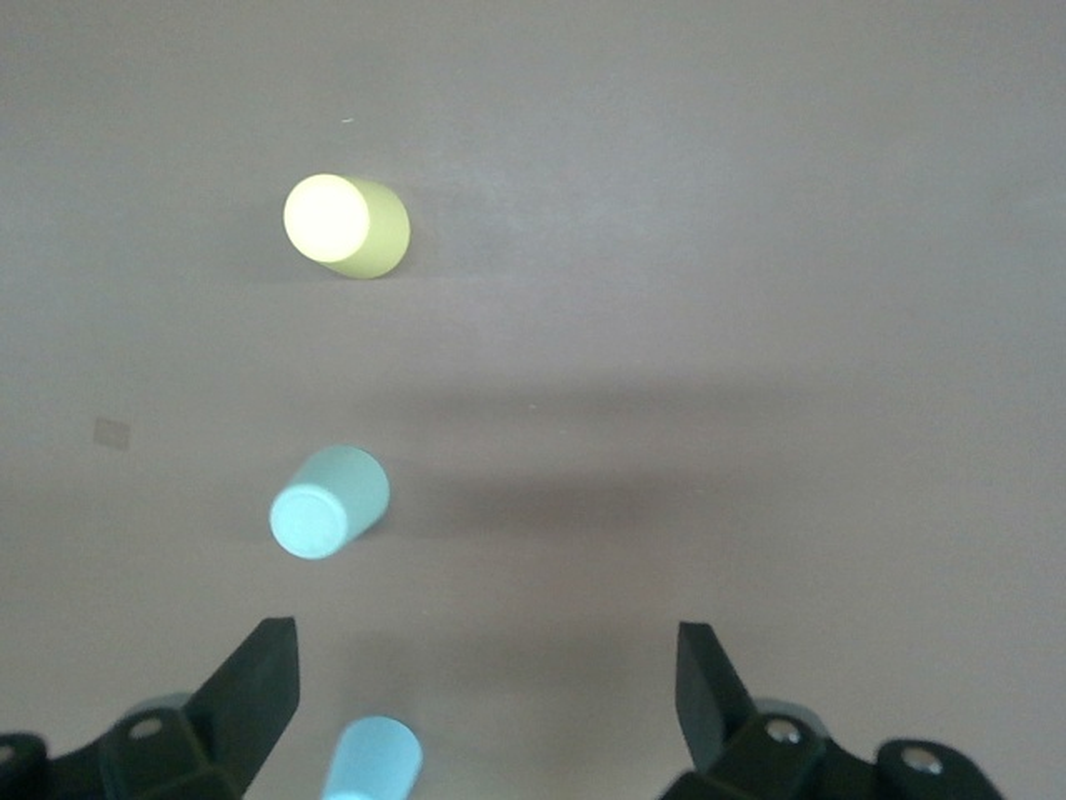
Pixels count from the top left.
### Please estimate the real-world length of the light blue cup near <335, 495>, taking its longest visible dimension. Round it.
~4 in.

